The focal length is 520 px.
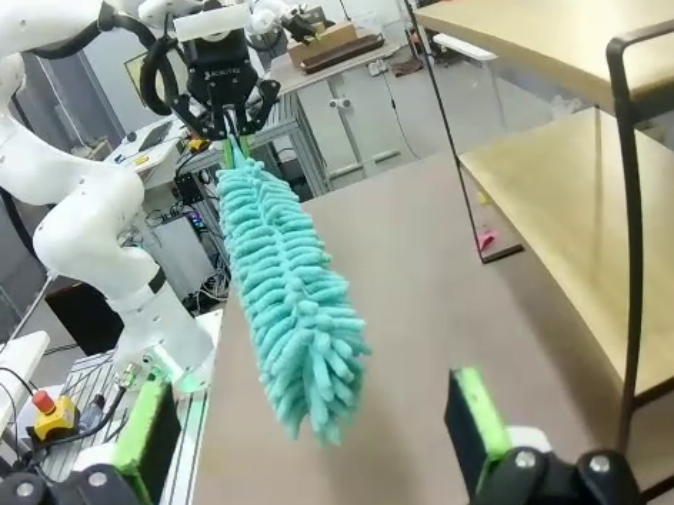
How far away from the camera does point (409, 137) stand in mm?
3409

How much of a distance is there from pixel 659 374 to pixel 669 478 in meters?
0.166

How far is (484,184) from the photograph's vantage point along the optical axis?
52.3cm

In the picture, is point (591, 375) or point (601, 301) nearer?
point (601, 301)

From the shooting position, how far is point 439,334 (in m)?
0.602

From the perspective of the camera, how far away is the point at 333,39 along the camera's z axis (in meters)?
2.253

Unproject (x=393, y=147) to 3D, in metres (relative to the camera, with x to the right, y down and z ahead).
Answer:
(0.379, -0.690, 3.341)

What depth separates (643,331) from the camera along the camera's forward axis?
0.960ft

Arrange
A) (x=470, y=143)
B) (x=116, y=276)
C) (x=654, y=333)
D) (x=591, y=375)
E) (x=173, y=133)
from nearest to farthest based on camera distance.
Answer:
(x=654, y=333) → (x=591, y=375) → (x=116, y=276) → (x=173, y=133) → (x=470, y=143)

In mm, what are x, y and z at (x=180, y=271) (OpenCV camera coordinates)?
(-813, 103, 2591)

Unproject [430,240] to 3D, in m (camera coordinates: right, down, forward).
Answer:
(0.143, -0.018, 0.777)

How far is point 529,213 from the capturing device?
0.450m

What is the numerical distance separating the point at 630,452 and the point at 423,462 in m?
0.196

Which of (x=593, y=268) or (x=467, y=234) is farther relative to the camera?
(x=467, y=234)

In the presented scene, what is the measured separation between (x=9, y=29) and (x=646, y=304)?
32.42 inches

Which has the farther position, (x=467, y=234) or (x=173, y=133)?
(x=173, y=133)

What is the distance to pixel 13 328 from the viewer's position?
3588 millimetres

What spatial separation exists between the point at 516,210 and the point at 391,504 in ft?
0.965

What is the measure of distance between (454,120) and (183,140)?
202.0 centimetres

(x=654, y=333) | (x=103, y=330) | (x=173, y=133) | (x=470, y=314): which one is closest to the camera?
(x=654, y=333)

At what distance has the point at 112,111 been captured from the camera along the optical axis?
222.97 inches

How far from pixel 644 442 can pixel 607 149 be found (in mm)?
298

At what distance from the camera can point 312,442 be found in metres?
0.527
